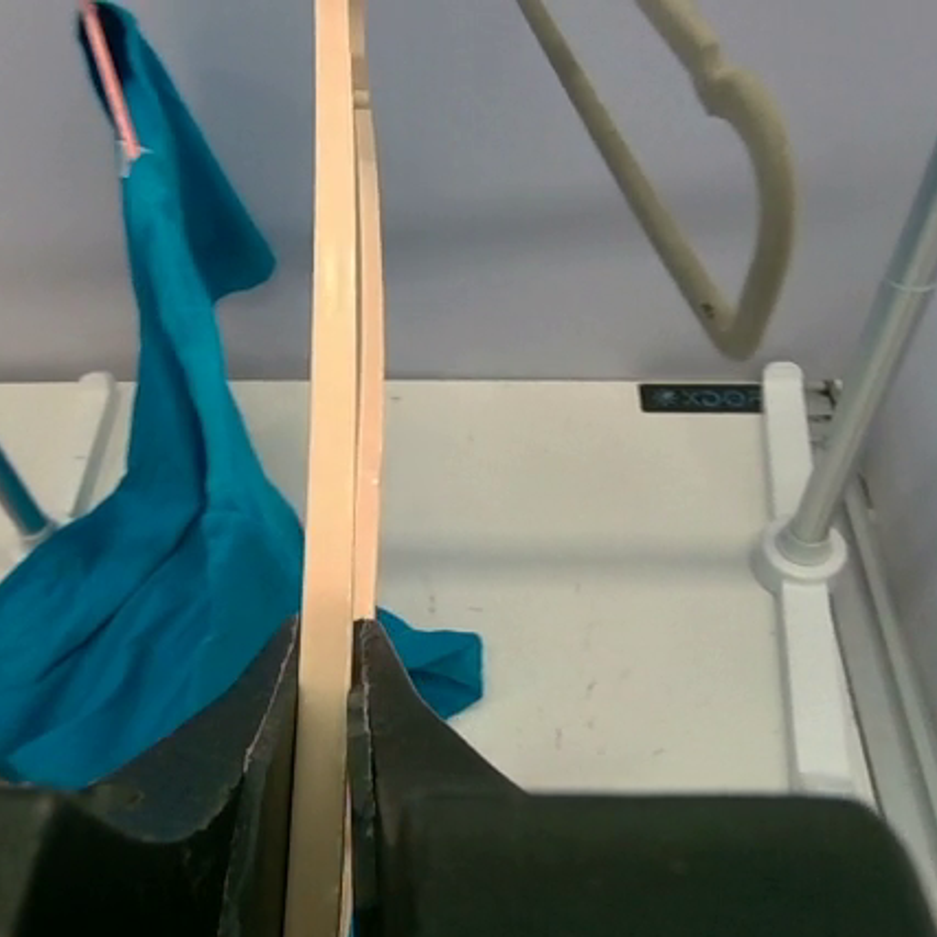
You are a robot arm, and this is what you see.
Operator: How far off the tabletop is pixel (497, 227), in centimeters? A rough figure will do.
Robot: 15
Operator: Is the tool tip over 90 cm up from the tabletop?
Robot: No
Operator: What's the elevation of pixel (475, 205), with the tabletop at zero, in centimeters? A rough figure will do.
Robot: 17
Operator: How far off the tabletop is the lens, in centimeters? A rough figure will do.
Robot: 55
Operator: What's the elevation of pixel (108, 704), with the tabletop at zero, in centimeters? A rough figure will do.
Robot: 2
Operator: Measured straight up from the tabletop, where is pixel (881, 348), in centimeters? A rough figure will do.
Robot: 22
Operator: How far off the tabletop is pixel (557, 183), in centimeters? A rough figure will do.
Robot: 18
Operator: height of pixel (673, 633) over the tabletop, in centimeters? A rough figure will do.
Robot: 0
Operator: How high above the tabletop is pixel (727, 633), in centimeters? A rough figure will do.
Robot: 0
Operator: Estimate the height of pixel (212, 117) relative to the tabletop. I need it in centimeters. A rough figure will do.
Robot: 24
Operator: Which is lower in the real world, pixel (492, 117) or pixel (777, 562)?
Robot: pixel (777, 562)
